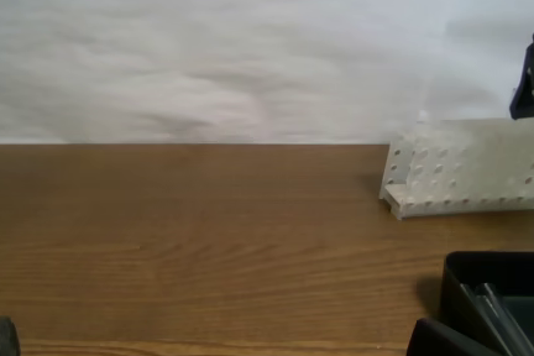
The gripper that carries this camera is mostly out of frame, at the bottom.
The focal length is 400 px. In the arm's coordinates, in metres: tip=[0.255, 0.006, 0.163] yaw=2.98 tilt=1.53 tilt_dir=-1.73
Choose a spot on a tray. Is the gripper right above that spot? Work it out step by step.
Tray: at (466, 275)
Spot straight below the gripper: below the picture
Error right in the picture ≈ 0.200 m
Error up in the picture ≈ 0.205 m
Picture right, in the arm's axes = (cos(yaw), sin(yaw)) = (cos(2.98), sin(2.98)) = (-0.987, 0.161)
Picture up, in the arm's axes = (-sin(yaw), cos(yaw)) = (-0.161, -0.987)
Move = error right × picture right + error up × picture up = 0.200 × (-0.987, 0.161) + 0.205 × (-0.161, -0.987) = (-0.230, -0.170) m
Goal = tip + move = (0.255, 0.006) + (-0.230, -0.170) = (0.025, -0.164) m
Distance to move = √((-0.230)² + (-0.170)²) = 0.286 m
Lined up (within 0.02 m)? 0.286 ≥ 0.02, so no
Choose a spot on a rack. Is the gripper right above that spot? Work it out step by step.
Rack: at (476, 168)
Spot straight below the gripper: below the picture
Error right in the picture ≈ 0.262 m
Error up in the picture ≈ 0.334 m
Picture right, in the arm's axes = (cos(yaw), sin(yaw)) = (cos(2.98), sin(2.98)) = (-0.987, 0.161)
Picture up, in the arm's axes = (-sin(yaw), cos(yaw)) = (-0.161, -0.987)
Move = error right × picture right + error up × picture up = 0.262 × (-0.987, 0.161) + 0.334 × (-0.161, -0.987) = (-0.312, -0.287) m
Goal = tip + move = (0.255, 0.006) + (-0.312, -0.287) = (-0.057, -0.281) m
Distance to move = √((-0.312)² + (-0.287)²) = 0.424 m
Lined up (within 0.02 m)? 0.424 ≥ 0.02, so no
